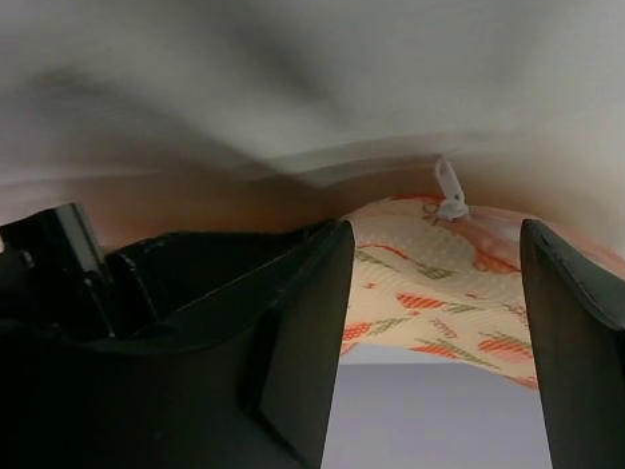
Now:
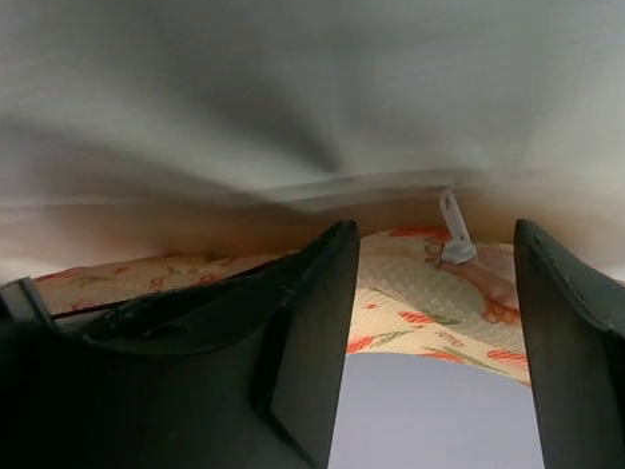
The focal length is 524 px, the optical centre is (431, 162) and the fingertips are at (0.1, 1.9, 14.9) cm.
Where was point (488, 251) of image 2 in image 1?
[479, 212]
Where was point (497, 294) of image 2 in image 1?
[486, 245]
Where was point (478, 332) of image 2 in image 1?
[469, 283]
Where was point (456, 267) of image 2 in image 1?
[450, 223]
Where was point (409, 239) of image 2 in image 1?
[407, 202]
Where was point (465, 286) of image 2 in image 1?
[457, 238]
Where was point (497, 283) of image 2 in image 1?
[486, 236]
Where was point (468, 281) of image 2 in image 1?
[460, 234]
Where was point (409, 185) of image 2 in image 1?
[407, 153]
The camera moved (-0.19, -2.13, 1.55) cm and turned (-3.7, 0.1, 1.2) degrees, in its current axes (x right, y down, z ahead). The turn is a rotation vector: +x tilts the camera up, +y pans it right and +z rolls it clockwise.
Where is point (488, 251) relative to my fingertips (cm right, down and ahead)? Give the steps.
Same point in image 1: (479, 212)
Lens distortion: small
With the camera's turn undone = (479, 212) rotated by (3.7, -0.1, -1.2) degrees = (479, 177)
Disparity in y = 177 - 251 = -74 px
Pixels from centre = 177 - 162 = 15 px
Depth = (focal length * move down - pixels from centre * move ahead) / disparity = (524 * (-2.13) - 15 * 1.55) / (-74) = (-1116.12 - 23.25) / (-74) = -1139.37 / (-74) = 15.4 cm
Right of the camera = (x - centre x) * depth / focal length = (488 - 431) * 15.4 / 524 = 1.7 cm
Down from the camera = (y - centre y) * depth / focal length = (251 - 162) * 15.4 / 524 = 2.6 cm
From the fingertips = (right, down, depth) - fingertips = (1.7, 2.6, 15.4) - (0.1, 1.9, 14.9) = (1.6, 0.7, 0.5) cm
Between the fingers? yes
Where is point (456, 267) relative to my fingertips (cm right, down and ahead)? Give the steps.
Same point in image 1: (450, 223)
Lens distortion: small
With the camera's turn undone = (450, 223) rotated by (3.7, -0.1, -1.2) degrees = (450, 189)
Disparity in y = 189 - 267 = -78 px
Pixels from centre = 189 - 162 = 27 px
Depth = (focal length * move down - pixels from centre * move ahead) / disparity = (524 * (-2.13) - 27 * 1.55) / (-78) = (-1116.12 - 41.85) / (-78) = -1157.97 / (-78) = 14.8 cm
Right of the camera = (x - centre x) * depth / focal length = (456 - 431) * 14.8 / 524 = 0.7 cm
Down from the camera = (y - centre y) * depth / focal length = (267 - 162) * 14.8 / 524 = 3.0 cm
From the fingertips = (right, down, depth) - fingertips = (0.7, 3.0, 14.8) - (0.1, 1.9, 14.9) = (0.6, 1.1, -0.1) cm
Between the fingers? yes
